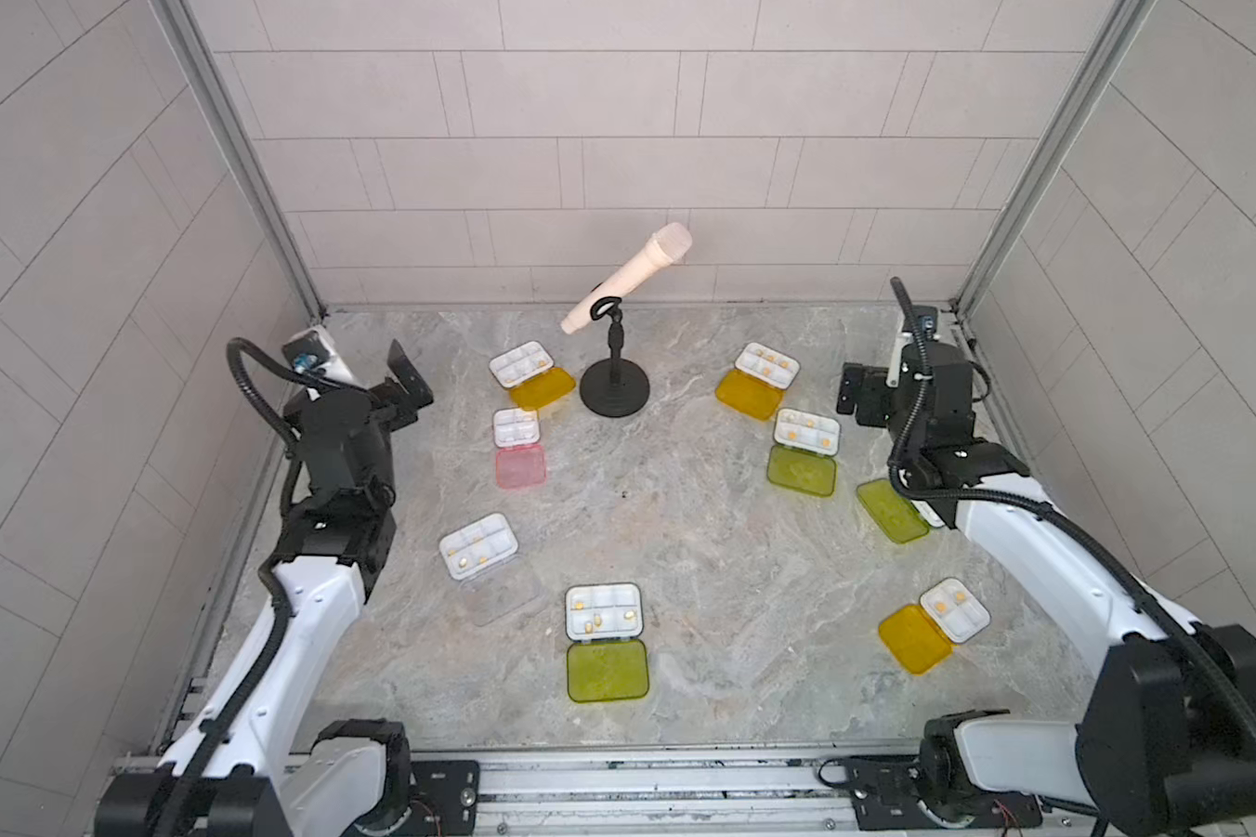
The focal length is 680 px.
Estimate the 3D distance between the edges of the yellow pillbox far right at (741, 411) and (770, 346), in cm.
13.0
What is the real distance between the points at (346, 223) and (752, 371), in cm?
71.4
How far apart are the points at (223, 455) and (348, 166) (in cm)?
46.2
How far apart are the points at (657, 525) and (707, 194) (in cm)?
52.2
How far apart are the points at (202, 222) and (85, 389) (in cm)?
28.5
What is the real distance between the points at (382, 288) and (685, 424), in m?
0.60
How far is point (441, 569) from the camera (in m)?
0.91
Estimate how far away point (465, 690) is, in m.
0.82
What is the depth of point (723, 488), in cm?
99.7
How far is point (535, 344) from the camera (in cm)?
115.4
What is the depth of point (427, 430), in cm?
105.5
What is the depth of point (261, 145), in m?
1.01
